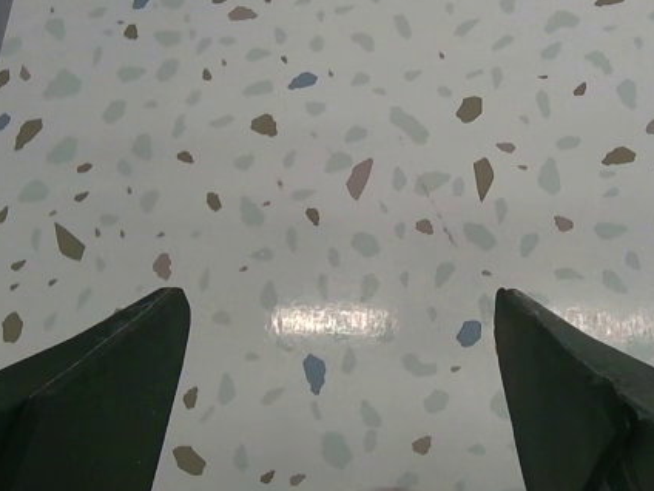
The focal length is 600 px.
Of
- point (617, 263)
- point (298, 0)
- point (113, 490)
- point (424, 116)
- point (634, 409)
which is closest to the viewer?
point (634, 409)

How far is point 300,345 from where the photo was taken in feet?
1.149

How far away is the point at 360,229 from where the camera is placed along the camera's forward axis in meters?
0.358

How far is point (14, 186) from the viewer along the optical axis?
1.378ft

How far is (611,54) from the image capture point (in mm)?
348

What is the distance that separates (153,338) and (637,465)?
9.4 centimetres

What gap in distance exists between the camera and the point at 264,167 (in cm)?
38.2

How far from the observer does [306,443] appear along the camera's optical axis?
1.104 ft

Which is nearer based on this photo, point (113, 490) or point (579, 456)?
point (579, 456)

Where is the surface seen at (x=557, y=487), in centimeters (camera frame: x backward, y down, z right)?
(-10.1, 4.0, 3.9)

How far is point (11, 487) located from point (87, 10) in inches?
17.30

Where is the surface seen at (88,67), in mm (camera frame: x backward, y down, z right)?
(-431, -127, -169)

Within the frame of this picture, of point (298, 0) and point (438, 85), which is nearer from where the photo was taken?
point (438, 85)

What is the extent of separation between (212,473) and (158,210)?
161 millimetres

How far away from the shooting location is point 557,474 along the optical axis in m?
0.100

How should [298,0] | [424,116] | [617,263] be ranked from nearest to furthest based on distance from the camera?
1. [617,263]
2. [424,116]
3. [298,0]

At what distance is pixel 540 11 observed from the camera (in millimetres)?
365

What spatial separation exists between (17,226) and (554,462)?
396 mm

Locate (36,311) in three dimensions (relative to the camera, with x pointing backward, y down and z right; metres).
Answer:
(-0.393, 0.040, -0.182)

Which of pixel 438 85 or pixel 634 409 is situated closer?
pixel 634 409

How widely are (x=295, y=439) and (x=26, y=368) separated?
25.6 centimetres

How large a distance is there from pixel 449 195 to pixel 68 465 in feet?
0.937

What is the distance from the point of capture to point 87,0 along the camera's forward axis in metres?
0.446
